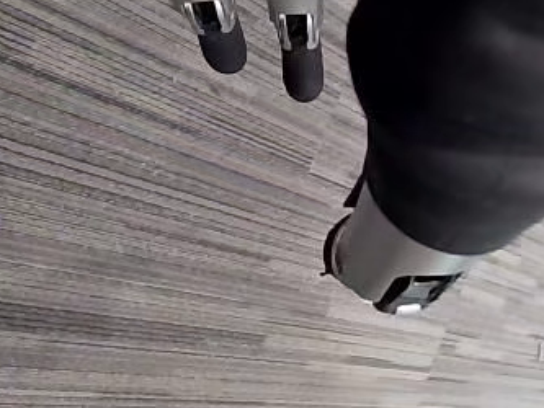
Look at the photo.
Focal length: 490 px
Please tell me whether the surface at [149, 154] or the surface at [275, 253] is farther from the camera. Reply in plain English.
Depth comparison of the surface at [149, 154] and the surface at [275, 253]: the farther is the surface at [275, 253].
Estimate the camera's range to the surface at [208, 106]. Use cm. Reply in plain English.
Seen from the camera, the surface at [208, 106] lies at a depth of 66.7 cm.
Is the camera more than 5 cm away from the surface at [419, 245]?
yes
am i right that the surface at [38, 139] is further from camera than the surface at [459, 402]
no
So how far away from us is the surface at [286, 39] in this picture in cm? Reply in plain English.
The surface at [286, 39] lies at roughly 17.7 cm from the camera.
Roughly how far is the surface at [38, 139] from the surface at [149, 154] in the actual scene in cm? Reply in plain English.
The distance of the surface at [38, 139] from the surface at [149, 154] is about 11.8 cm.
